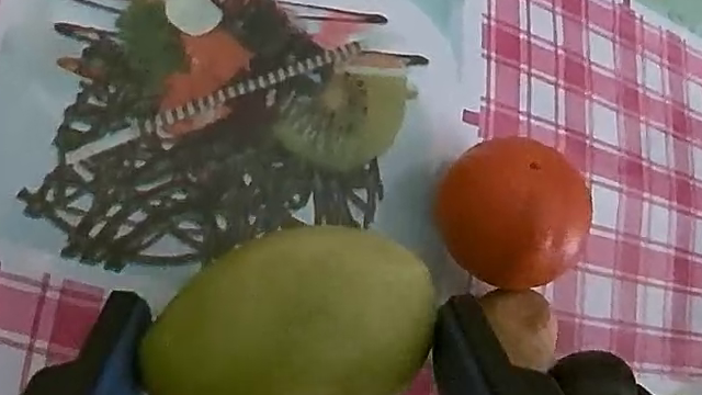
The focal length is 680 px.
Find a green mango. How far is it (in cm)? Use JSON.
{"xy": [294, 335], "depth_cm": 10.4}
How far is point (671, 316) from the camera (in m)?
0.18
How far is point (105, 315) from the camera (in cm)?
11.0
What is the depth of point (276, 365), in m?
0.10
